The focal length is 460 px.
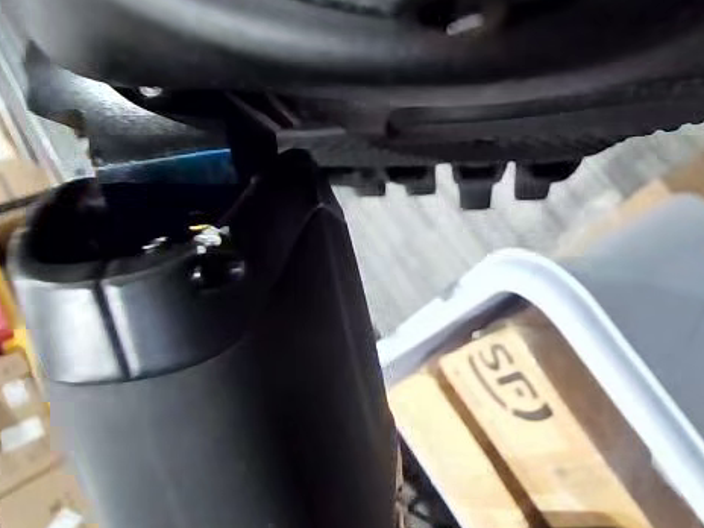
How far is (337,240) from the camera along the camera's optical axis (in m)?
0.074

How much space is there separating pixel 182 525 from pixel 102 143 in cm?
5.2

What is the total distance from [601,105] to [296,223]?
46 mm

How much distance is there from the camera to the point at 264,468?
62 mm

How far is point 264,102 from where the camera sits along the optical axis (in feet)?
0.215

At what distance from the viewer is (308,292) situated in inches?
2.57

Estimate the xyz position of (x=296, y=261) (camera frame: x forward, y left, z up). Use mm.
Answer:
(64, 7, 0)

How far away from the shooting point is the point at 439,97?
0.057m

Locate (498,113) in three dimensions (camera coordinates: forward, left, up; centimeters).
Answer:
(6.4, -2.1, 2.2)

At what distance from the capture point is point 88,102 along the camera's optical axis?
0.066m

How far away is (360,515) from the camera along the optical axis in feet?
0.255

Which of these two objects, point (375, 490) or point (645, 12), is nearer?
point (645, 12)

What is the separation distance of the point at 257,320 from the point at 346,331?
0.064 ft

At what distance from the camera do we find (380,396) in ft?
0.279

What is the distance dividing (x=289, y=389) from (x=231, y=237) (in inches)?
0.85

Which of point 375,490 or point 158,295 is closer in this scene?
point 158,295

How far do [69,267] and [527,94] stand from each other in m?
0.059

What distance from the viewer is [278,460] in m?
0.063

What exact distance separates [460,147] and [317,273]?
32 mm

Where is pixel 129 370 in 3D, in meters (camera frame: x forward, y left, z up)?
(0.055, 0.025, -0.012)

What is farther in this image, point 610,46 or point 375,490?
point 375,490
